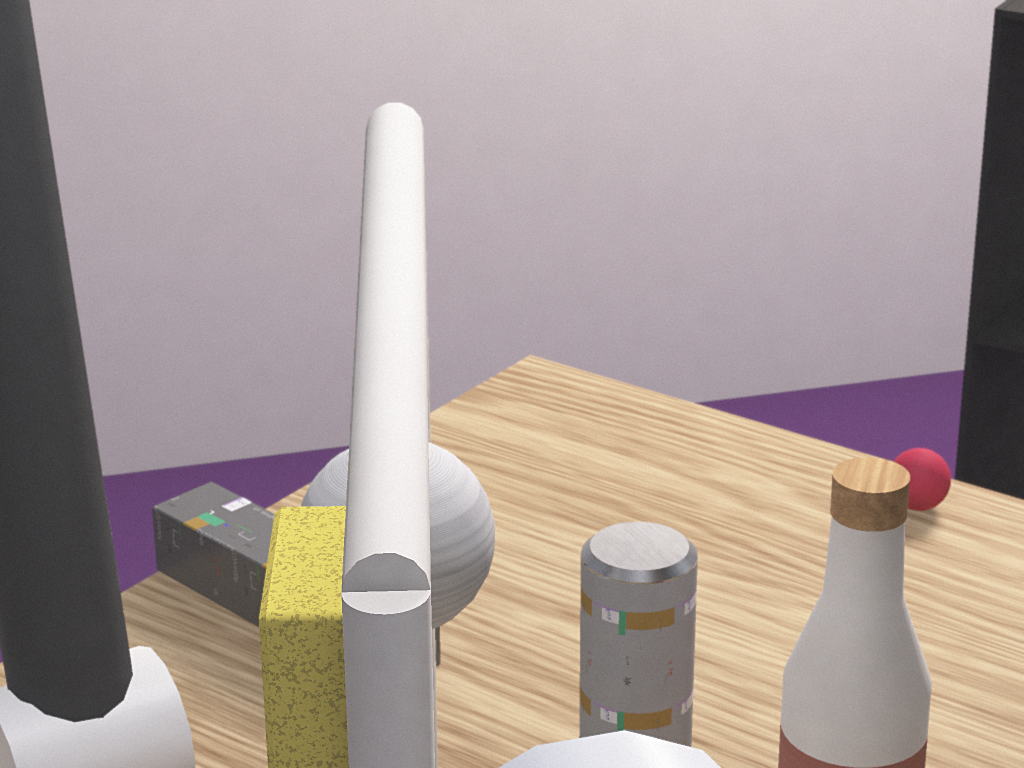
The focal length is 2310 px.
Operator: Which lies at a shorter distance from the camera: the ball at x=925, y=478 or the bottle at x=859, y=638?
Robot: bottle
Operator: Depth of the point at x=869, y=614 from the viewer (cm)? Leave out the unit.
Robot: 90.9
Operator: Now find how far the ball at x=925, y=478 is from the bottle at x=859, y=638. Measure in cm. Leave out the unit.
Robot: 44.0
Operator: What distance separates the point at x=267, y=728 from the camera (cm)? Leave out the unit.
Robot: 60.6
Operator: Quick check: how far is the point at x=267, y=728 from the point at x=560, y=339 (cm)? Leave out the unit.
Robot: 282.4
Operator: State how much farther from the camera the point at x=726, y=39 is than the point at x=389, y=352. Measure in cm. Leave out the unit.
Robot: 260.8
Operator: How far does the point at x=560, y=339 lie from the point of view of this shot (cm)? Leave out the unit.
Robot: 342.2
